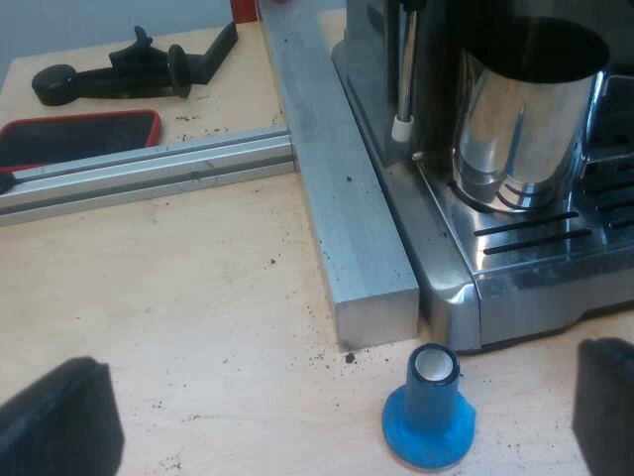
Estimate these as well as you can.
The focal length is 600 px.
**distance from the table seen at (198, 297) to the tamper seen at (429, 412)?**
18.7 cm

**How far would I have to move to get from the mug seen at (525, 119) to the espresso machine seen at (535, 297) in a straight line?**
9.9 cm

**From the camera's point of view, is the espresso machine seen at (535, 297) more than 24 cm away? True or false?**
True

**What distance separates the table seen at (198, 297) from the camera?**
41.4 cm

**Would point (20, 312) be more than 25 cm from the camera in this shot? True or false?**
True

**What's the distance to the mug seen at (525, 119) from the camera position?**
32.2 cm

